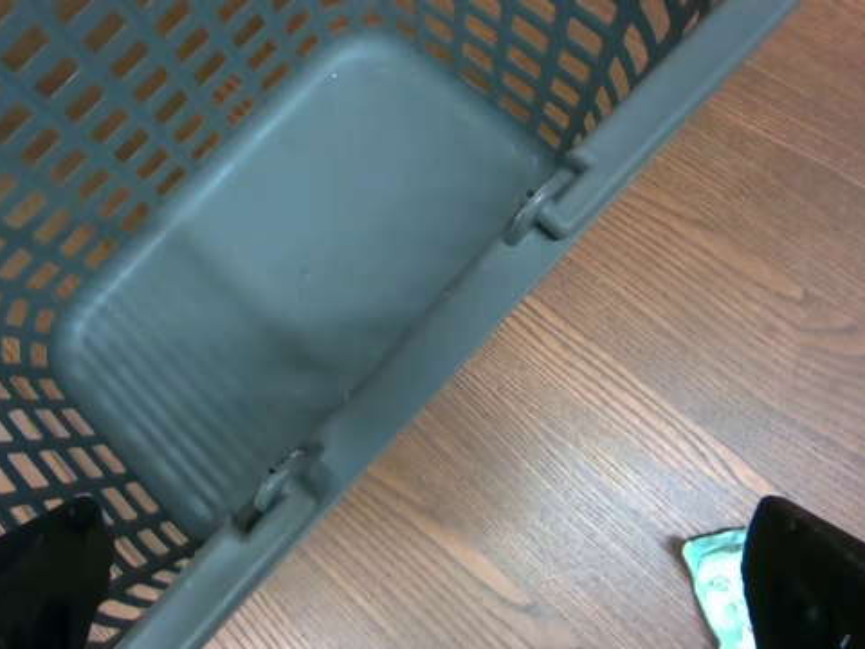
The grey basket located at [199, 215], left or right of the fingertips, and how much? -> Left 15.5 centimeters
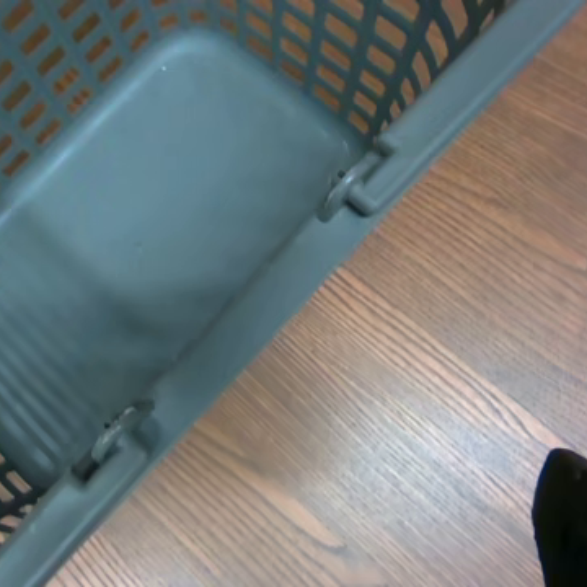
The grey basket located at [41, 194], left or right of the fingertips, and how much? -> Left 15.5 centimeters
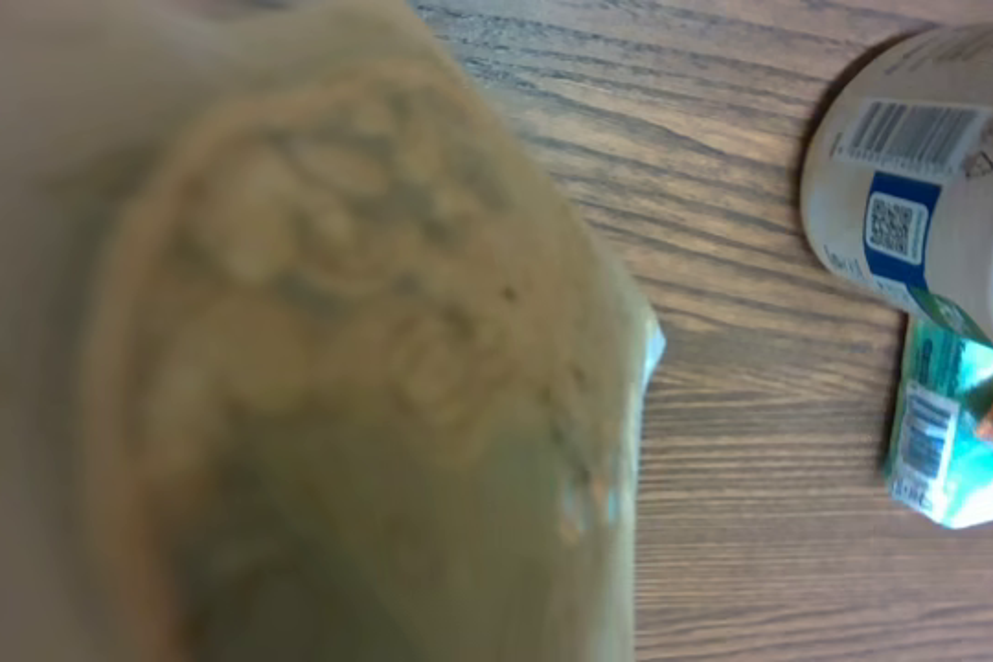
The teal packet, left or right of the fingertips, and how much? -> Right 14.4 centimeters
